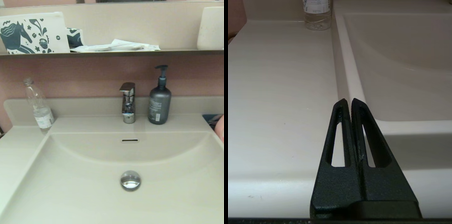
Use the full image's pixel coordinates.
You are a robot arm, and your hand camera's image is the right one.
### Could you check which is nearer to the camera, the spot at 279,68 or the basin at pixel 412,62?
the spot at 279,68

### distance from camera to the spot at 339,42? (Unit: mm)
approx. 311mm

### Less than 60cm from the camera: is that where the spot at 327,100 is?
yes

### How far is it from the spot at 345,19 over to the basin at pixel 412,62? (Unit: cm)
approx. 18.5cm

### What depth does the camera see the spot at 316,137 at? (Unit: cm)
approx. 24.5cm

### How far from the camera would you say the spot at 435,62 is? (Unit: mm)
approx. 478mm

